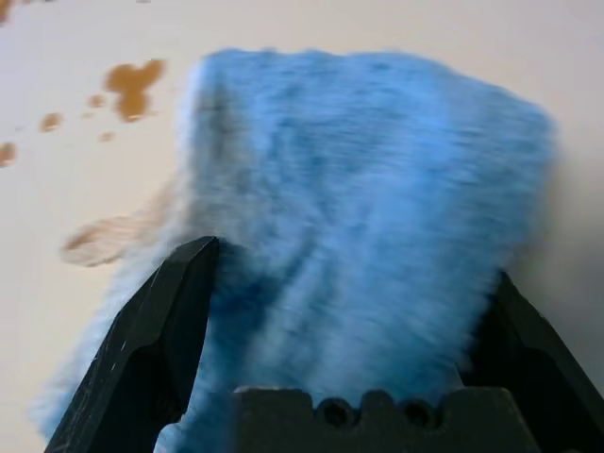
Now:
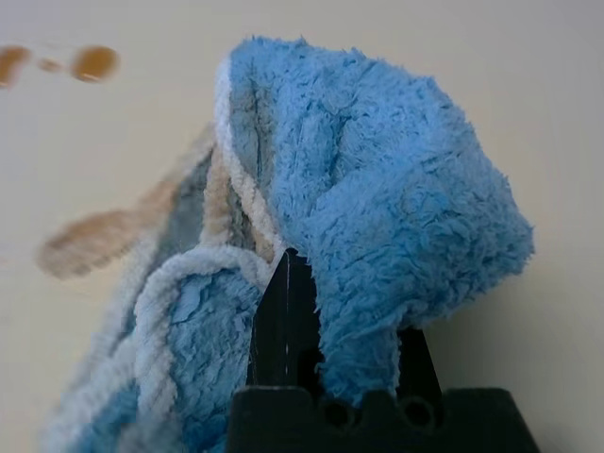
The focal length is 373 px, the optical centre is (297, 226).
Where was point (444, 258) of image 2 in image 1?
moved
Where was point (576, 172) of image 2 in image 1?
out of view
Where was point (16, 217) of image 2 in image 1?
[63, 115]
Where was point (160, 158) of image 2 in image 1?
[145, 47]
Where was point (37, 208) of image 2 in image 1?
[74, 105]
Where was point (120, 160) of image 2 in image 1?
[120, 58]
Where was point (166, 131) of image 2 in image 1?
[146, 29]
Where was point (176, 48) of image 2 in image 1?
out of view
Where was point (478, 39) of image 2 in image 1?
out of view
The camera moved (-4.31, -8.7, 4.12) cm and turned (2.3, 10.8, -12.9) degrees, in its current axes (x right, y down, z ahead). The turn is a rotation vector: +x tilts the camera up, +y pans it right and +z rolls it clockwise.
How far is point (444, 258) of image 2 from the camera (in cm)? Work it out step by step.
In image 1: it moved, so can't triangulate
Depth by eye ≈ 7.8 cm
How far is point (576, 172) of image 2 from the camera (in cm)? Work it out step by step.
In image 1: out of view, so can't triangulate
Depth by eye ≈ 14.9 cm
